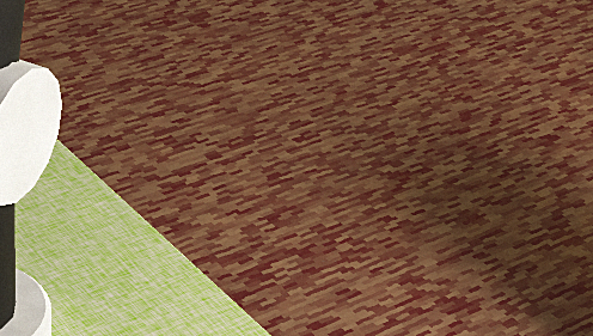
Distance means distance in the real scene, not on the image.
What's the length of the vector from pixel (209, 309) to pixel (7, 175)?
0.25 m
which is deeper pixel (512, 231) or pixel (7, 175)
pixel (512, 231)
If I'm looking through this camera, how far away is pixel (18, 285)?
1.12 m
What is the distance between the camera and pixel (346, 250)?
2.75 m
